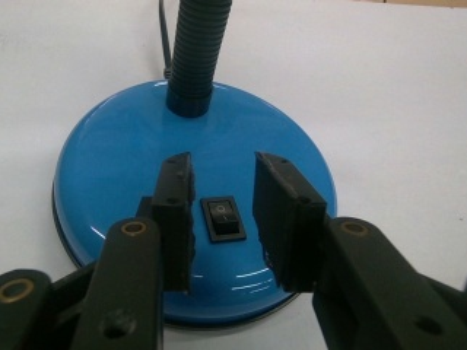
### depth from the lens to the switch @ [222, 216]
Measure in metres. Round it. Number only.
0.13

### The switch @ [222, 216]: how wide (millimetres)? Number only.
14

